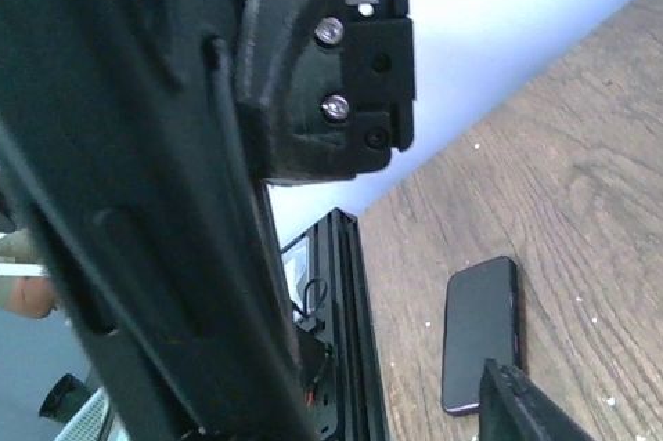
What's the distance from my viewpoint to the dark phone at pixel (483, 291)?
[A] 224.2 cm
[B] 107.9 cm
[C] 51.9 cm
[C] 51.9 cm
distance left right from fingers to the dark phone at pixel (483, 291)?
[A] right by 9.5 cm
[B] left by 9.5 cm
[A] right by 9.5 cm
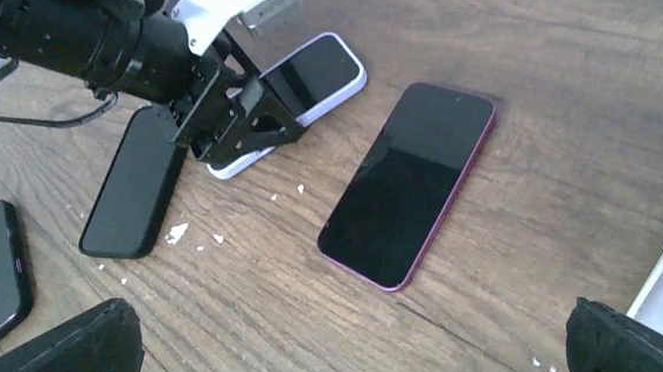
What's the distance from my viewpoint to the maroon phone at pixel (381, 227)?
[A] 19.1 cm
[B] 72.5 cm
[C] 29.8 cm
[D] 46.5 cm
[C] 29.8 cm
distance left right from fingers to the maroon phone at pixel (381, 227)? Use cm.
right by 1.8 cm
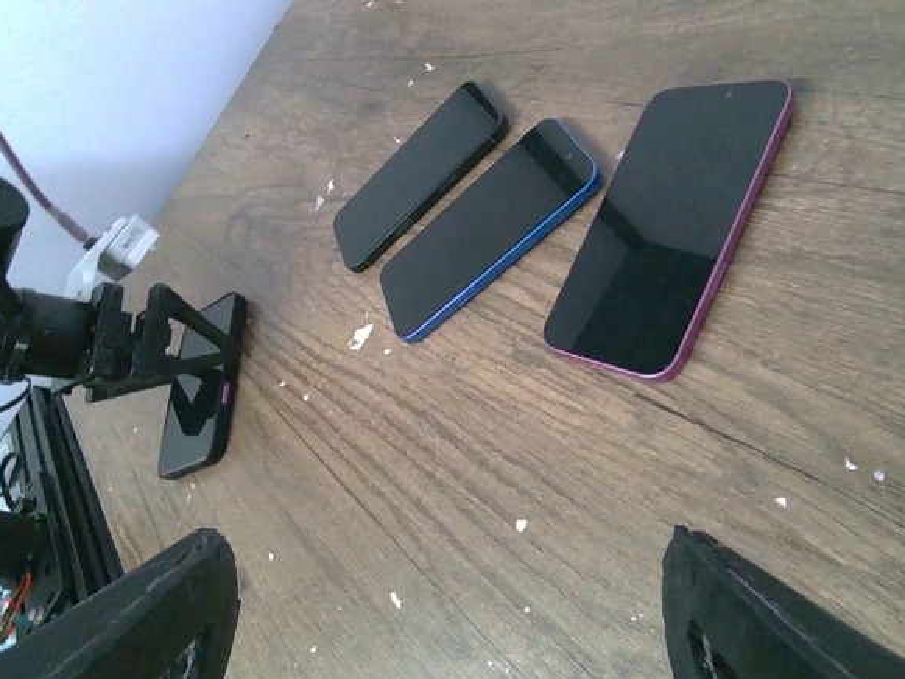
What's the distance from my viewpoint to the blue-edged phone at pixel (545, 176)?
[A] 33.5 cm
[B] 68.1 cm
[A] 33.5 cm
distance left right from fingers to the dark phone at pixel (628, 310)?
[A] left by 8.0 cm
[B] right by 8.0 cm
[B] right by 8.0 cm
